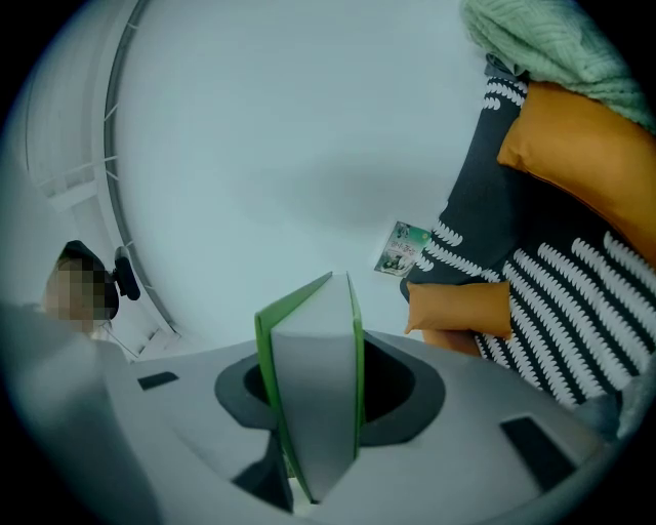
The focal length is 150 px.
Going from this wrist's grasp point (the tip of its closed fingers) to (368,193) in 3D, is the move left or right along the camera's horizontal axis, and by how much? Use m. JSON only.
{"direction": "right", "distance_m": 0.131}

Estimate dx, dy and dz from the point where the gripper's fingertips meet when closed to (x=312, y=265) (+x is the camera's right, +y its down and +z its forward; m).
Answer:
(-0.067, -0.028, 0.544)

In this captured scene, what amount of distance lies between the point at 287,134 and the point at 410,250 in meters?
0.576

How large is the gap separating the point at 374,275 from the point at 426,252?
0.225 m

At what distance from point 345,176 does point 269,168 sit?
0.262 metres

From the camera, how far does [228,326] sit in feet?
3.629

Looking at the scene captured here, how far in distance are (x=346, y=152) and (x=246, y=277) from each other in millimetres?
731

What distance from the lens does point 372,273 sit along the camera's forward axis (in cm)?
62.7

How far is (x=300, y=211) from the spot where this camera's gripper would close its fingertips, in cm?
49.1

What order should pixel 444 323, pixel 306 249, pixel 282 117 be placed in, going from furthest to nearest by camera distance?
pixel 306 249
pixel 444 323
pixel 282 117

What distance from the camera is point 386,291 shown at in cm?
67.3

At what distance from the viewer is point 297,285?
0.729 m

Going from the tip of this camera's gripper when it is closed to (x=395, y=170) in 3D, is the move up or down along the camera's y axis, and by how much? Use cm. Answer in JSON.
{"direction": "up", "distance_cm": 32.3}

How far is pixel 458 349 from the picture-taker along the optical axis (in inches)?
14.88

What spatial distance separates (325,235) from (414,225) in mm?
320

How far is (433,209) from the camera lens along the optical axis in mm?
455

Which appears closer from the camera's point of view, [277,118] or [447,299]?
[277,118]

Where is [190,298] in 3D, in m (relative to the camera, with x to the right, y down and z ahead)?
(-1.151, 0.328, 1.005)

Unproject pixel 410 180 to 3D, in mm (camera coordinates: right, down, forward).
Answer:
(253, -245, 423)

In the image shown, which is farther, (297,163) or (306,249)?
(306,249)

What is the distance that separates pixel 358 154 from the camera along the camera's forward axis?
40.8cm

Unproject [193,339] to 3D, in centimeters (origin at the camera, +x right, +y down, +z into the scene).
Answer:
(-190.1, 112.6, 160.0)

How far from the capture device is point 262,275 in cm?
73.1

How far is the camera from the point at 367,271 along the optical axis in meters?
0.626

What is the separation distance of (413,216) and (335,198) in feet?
0.889

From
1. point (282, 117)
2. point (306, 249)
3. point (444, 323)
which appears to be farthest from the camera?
point (306, 249)
